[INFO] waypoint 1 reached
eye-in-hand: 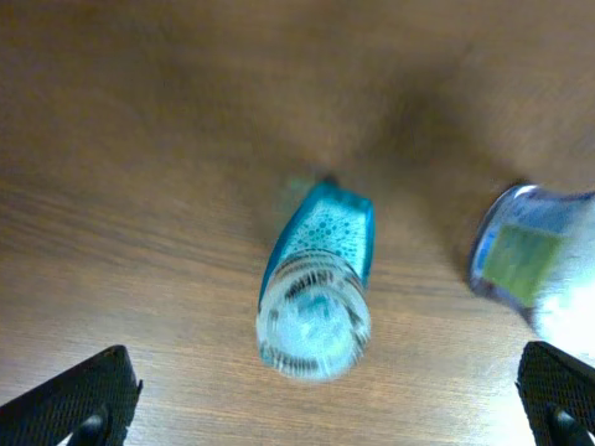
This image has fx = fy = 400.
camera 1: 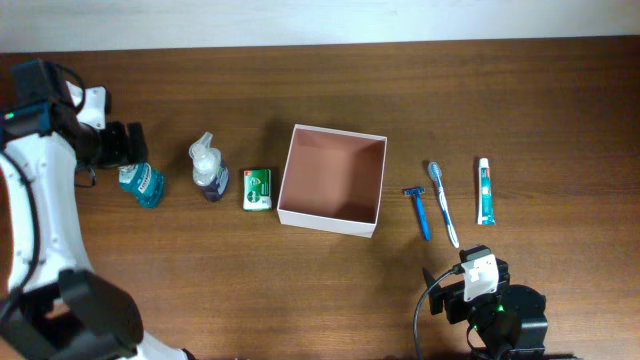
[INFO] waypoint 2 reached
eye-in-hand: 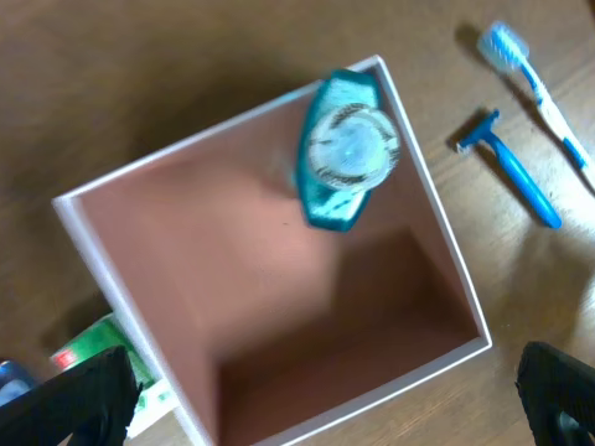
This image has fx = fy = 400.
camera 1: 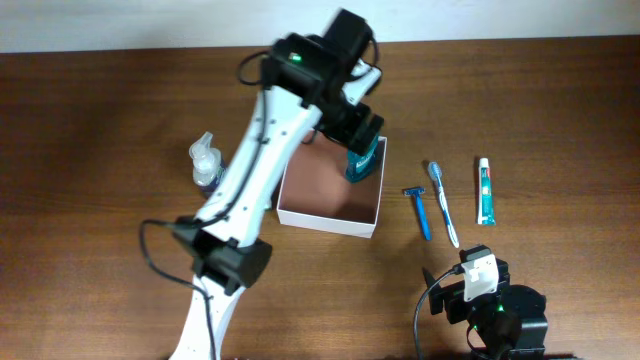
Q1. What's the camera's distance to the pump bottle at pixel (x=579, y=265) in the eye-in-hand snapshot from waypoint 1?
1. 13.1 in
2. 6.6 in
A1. 2.

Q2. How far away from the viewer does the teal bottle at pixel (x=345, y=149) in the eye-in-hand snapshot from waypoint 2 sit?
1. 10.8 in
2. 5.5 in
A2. 2.

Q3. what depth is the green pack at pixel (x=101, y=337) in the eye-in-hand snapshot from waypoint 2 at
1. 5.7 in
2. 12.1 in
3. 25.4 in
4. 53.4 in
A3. 2.

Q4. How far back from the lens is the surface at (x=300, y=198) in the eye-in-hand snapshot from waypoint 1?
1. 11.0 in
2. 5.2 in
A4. 1.

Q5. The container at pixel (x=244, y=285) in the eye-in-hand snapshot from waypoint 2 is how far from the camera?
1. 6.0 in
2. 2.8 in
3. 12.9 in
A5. 3.

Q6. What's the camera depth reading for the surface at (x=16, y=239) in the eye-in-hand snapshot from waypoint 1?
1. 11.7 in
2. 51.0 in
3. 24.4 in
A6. 1.

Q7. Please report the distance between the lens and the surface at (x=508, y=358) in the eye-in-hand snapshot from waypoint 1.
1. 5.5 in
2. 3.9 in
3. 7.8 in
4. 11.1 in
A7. 4.

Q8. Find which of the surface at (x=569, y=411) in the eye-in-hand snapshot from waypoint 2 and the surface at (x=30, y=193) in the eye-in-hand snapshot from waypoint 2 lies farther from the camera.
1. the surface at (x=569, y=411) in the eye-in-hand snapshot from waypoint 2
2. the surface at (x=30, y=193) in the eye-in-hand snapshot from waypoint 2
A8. 2.

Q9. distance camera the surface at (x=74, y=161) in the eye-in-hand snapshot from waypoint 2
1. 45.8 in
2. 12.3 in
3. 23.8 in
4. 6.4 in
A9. 2.

